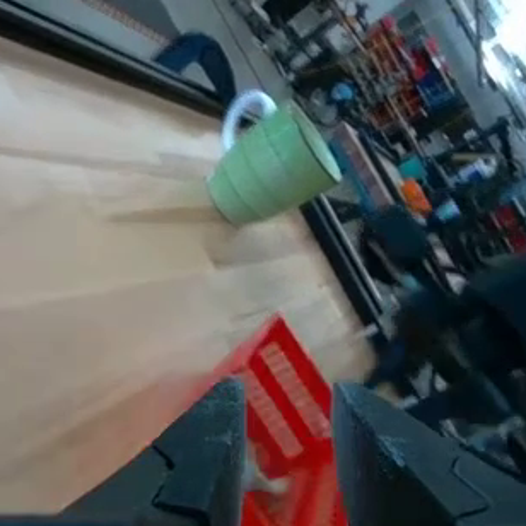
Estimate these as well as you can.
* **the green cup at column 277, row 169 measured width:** 12 centimetres.
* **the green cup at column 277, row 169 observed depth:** 49 centimetres.
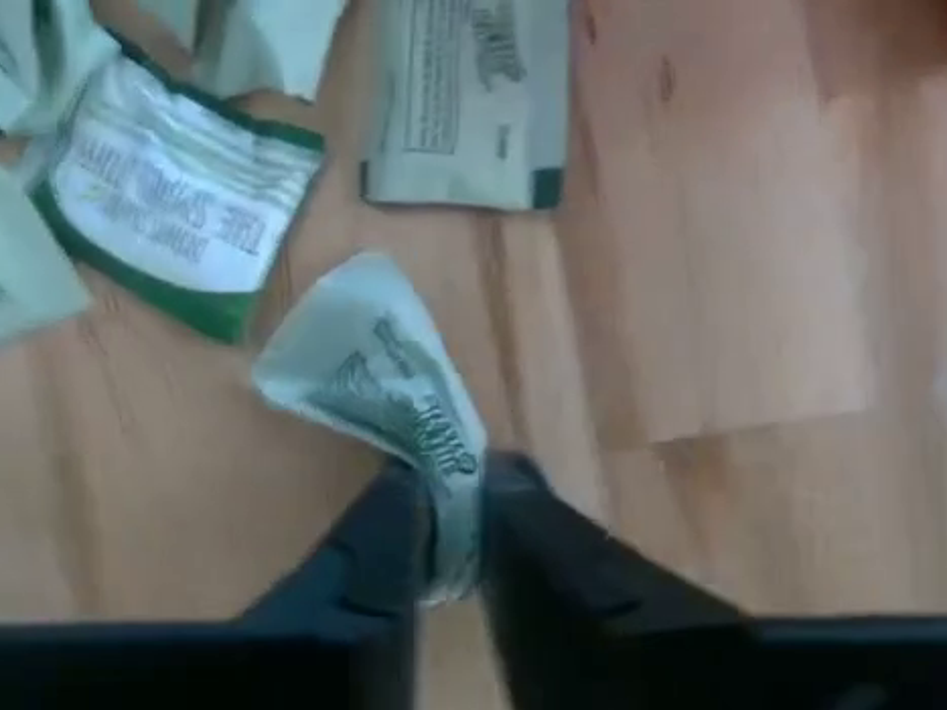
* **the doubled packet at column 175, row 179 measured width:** 4 centimetres.
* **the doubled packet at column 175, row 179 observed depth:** 10 centimetres.
